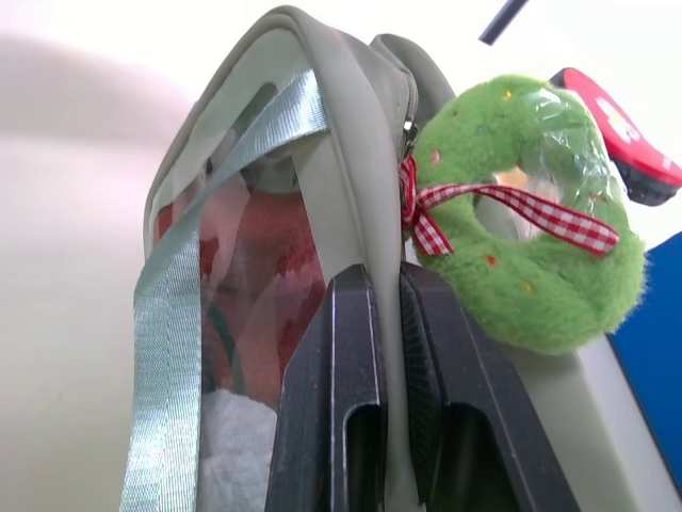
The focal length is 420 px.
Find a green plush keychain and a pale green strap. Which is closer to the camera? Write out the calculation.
Green plush keychain: pixel (546, 267), depth ≈ 9.2 cm
Pale green strap: pixel (164, 394), depth ≈ 12.3 cm
Compare the depths: 9.2 < 12.3
Answer: green plush keychain
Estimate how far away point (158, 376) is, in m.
0.124
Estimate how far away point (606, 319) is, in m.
0.085
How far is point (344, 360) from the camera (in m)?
0.064
